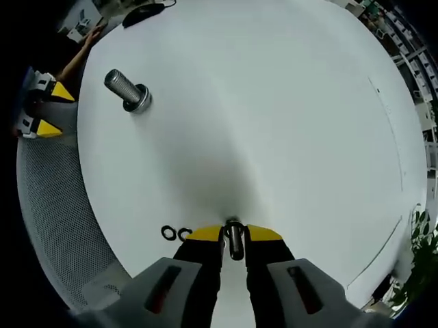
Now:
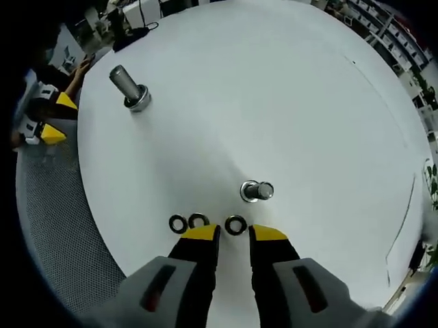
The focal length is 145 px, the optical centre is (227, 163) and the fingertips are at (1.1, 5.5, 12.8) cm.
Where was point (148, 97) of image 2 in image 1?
[148, 99]
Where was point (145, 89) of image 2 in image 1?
[145, 90]
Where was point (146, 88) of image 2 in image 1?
[146, 89]
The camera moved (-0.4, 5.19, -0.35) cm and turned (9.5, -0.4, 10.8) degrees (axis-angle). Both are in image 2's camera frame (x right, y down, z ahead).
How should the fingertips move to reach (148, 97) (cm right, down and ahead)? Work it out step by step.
Match in image 1: (148, 99)
Lens distortion: too large to triangulate
Depth by eye ≈ 14.8 cm
Right of the camera ≈ -9.9 cm
Down from the camera ≈ -8.3 cm
From the fingertips = (right, down, depth) − fingertips = (-9.9, -8.3, 14.8) − (1.1, 5.5, 12.8) = (-11.0, -13.8, 2.0) cm
If I closed now, would that point be between the fingertips? no
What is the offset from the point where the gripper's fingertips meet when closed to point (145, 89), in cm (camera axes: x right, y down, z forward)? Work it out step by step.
Match in image 1: (145, 90)
Lens distortion: too large to triangulate
Depth by eye ≈ 14.1 cm
Right of the camera ≈ -10.2 cm
Down from the camera ≈ -9.2 cm
From the fingertips = (right, down, depth) − fingertips = (-10.2, -9.2, 14.1) − (1.1, 5.5, 12.8) = (-11.3, -14.7, 1.3) cm
If I closed now, would that point be between the fingertips? no
